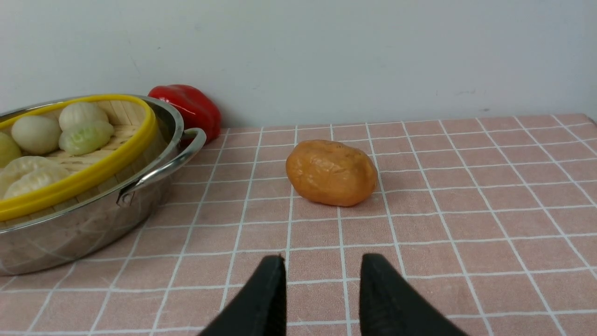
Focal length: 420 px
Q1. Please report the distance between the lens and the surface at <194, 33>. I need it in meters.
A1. 0.520 meters

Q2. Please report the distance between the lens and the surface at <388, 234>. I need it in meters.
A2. 0.374 meters

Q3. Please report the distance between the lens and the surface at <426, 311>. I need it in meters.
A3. 0.084 meters

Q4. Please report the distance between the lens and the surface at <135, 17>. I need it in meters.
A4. 0.513 meters

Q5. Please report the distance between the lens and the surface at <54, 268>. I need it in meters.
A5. 0.376 meters

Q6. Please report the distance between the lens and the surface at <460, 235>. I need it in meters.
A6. 0.365 meters

